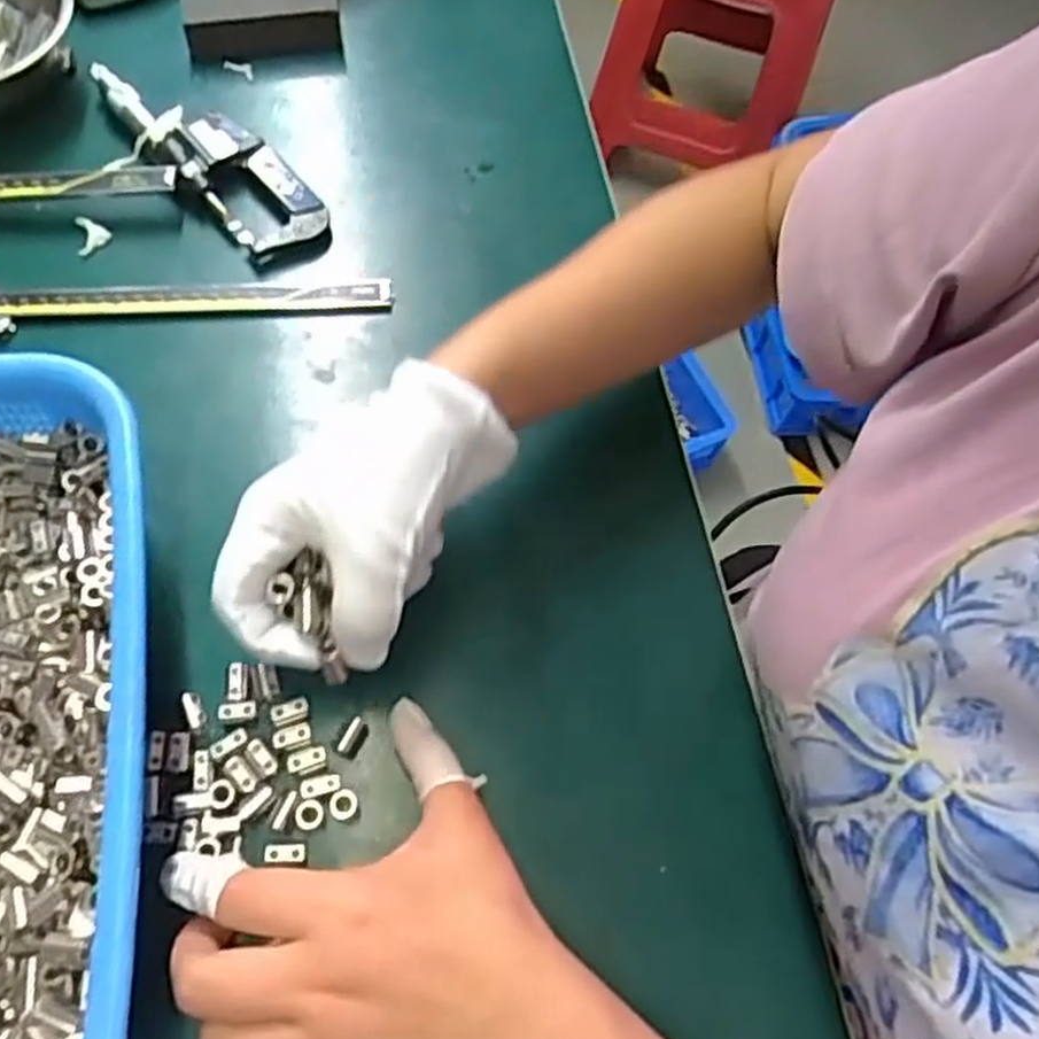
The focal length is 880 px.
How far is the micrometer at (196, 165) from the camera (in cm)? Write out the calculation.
Edge pixels: (98, 63), (285, 255)
Real size: about 15.3 cm
Apparent size = sqrt((285 - 98)^2 + (255 - 63)^2) = 268 px
Depth = focal length * real size / apparent size = 880 * 15.3 / 268 = 50.2 cm
